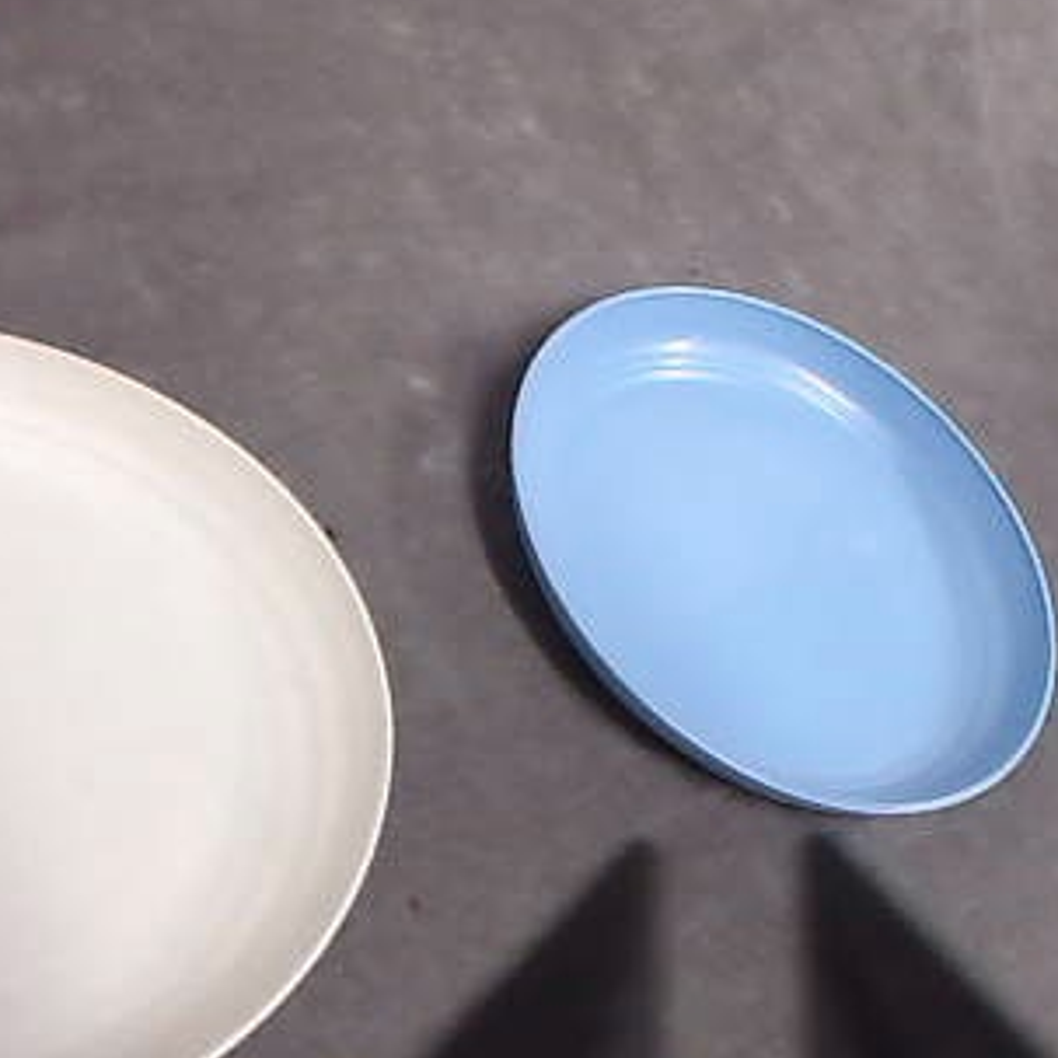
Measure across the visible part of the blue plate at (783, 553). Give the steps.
Real span: about 19.5 cm
Edges: (537, 351), (1020, 753)
Span in pixels = sqrt((1020 - 537)^2 + (753 - 351)^2) = 628 px
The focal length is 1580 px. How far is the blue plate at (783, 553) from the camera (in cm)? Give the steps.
Distance = focal length * real span / span in pixels = 1580 * 19.5 / 628 = 49.1 cm
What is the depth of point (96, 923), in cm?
35.0
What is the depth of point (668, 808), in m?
0.444
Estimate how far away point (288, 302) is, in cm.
48.5
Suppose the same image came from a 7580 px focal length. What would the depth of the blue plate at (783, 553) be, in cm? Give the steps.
Distance = focal length * real span / span in pixels = 7580 * 19.5 / 628 = 235.4 cm
